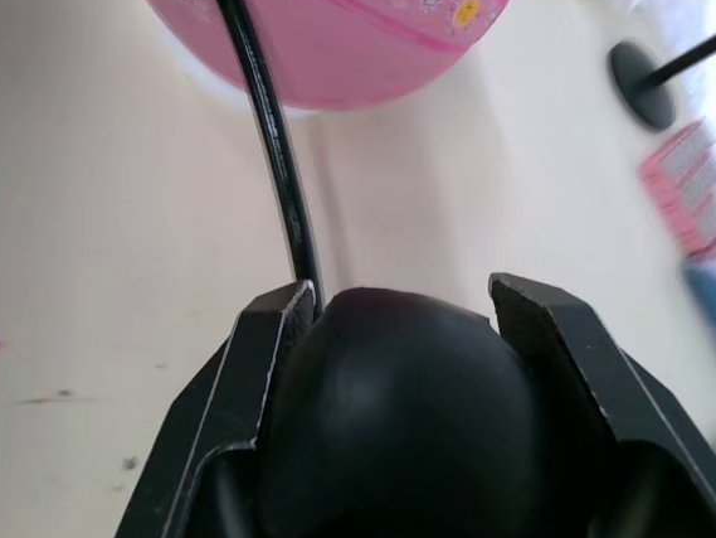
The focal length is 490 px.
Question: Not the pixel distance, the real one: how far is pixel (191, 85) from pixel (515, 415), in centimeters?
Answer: 24.0

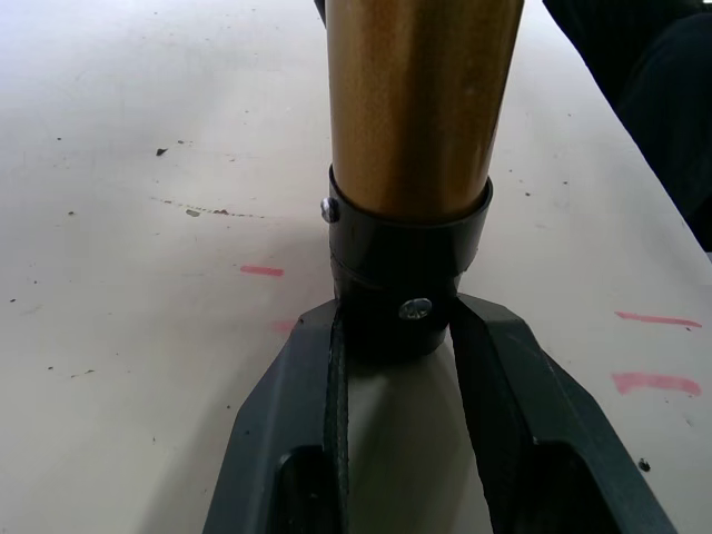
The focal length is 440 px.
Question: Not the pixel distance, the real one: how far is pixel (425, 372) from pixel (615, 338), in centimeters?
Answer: 5.2

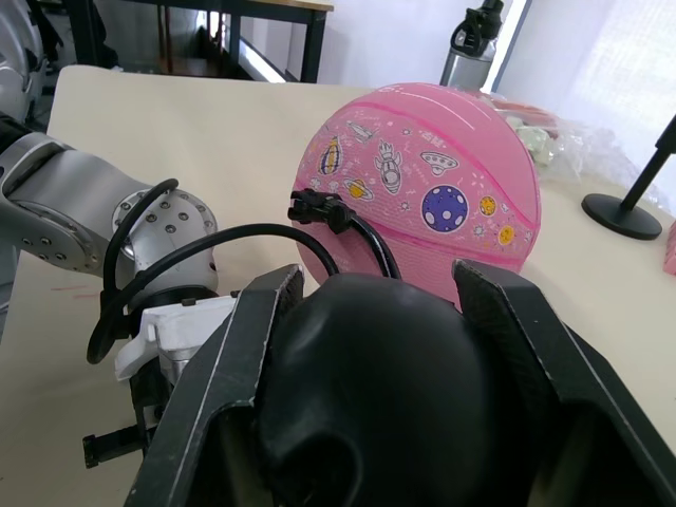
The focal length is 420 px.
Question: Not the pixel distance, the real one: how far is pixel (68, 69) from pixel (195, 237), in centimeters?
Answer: 60.4

